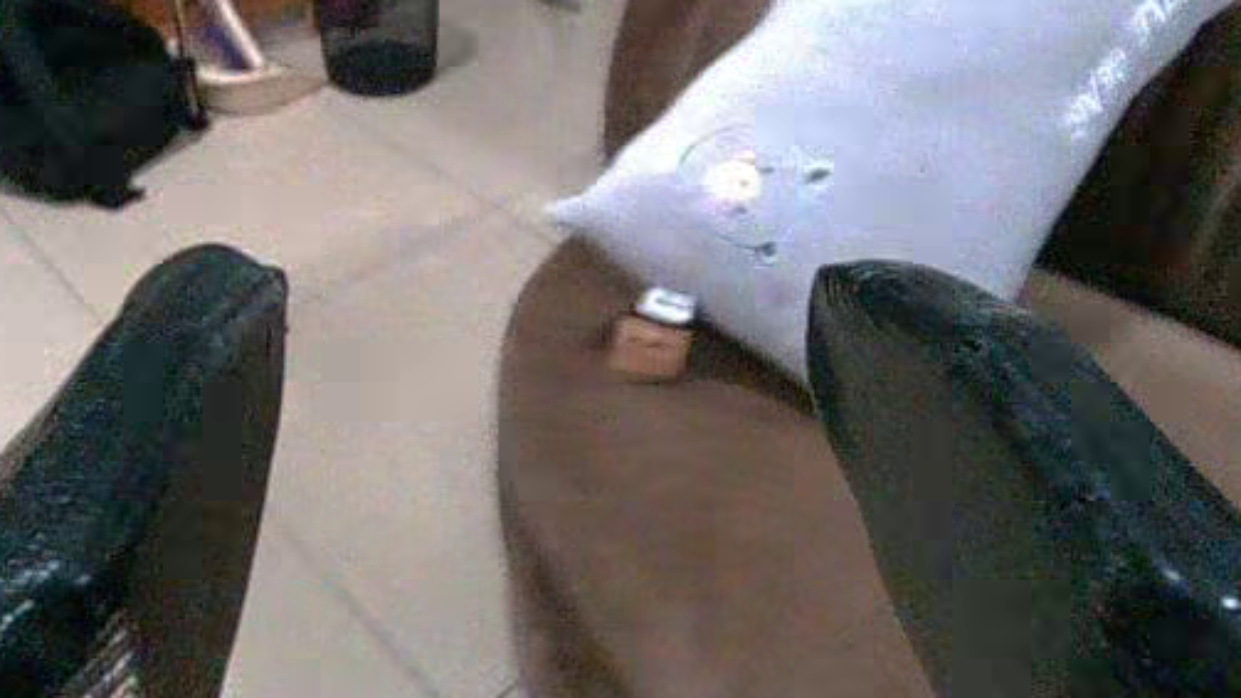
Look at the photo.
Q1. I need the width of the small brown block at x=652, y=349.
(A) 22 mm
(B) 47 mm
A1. B

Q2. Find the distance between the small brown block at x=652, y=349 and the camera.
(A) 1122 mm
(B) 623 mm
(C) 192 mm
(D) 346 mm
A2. B

